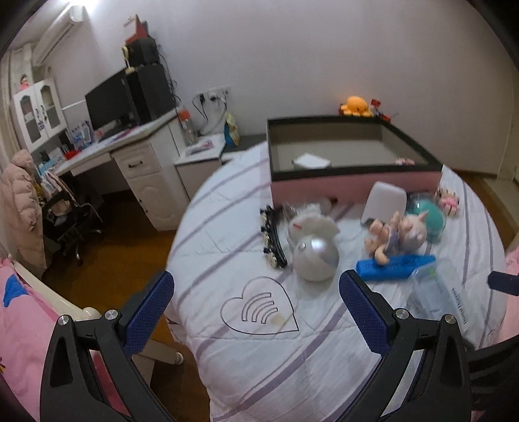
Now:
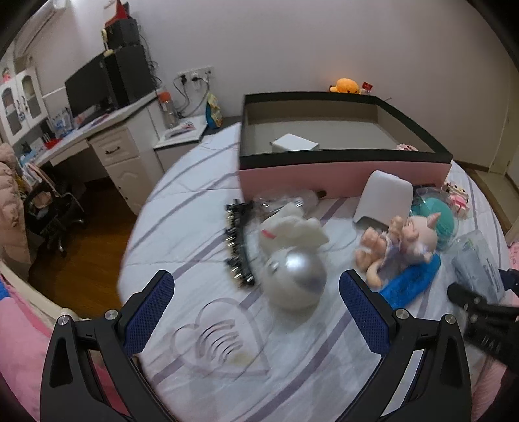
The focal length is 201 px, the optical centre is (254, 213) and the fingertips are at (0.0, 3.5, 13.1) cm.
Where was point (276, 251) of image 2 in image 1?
[302, 238]
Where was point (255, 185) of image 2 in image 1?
[281, 195]
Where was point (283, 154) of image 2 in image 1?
[303, 171]
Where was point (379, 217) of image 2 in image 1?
[381, 217]
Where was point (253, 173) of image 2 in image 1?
[280, 185]
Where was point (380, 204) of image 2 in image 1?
[381, 207]
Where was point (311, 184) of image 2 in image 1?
[326, 193]
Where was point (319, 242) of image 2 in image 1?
[334, 233]
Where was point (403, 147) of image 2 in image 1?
[401, 161]
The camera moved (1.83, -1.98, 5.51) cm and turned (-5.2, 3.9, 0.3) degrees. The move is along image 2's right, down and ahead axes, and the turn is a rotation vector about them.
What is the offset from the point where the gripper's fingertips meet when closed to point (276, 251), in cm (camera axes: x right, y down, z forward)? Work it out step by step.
Same point in image 1: (302, 238)
Lens distortion: small
Without the rotation = (302, 238) rotated by (5.2, -3.9, -0.3) degrees = (288, 219)
Shift in y = 219 - 251 = -32 px
Pixels from centre = 219 - 213 = 6 px
Depth = (focal length * move down - pixels from centre * move ahead) / shift = (201 * (-1.98) - 6 * 5.51) / (-32) = (-397.98 - 33.06) / (-32) = -431.04 / (-32) = 13.5 cm
Right of the camera = (x - centre x) * depth / focal length = (276 - 254) * 13.5 / 201 = 1.5 cm
Down from the camera = (y - centre y) * depth / focal length = (251 - 213) * 13.5 / 201 = 2.6 cm
Offset = (right, down, depth) - fingertips = (1.5, 2.6, 13.5) - (0.0, 3.5, 13.1) = (1.5, -0.9, 0.4) cm
Between the fingers? maybe
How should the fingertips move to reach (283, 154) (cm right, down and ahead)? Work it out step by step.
Same point in image 1: (303, 171)
Lens distortion: small
Without the rotation = (303, 171) rotated by (5.2, -3.9, -0.3) degrees = (289, 152)
Shift in x = 289 - 283 = 6 px, too small to triangulate
Depth ≈ 17.3 cm
Right of the camera ≈ 2.5 cm
Down from the camera ≈ -5.4 cm
Offset = (right, down, depth) - fingertips = (2.5, -5.4, 17.3) - (0.0, 3.5, 13.1) = (2.5, -8.9, 4.2) cm
Between the fingers? no
